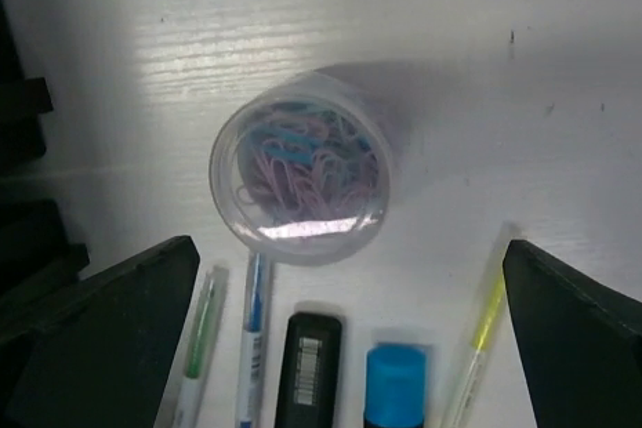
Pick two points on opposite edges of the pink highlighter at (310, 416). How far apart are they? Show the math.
Actual size ≈ 2.6 cm
Edge pixels: (277, 412), (333, 419)
Size in the image = √((333 − 277)² + (419 − 412)²) = 56 px
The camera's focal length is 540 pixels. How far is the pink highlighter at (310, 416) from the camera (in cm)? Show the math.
Distance = focal length × actual size ÷ size in the image = 540 × 2.6 ÷ 56 = 25.1 cm
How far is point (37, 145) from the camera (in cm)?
22.3
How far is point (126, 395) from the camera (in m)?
0.109
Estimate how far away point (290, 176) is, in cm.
17.5
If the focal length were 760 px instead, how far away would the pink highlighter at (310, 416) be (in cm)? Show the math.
Distance = focal length × actual size ÷ size in the image = 760 × 2.6 ÷ 56 = 35.3 cm
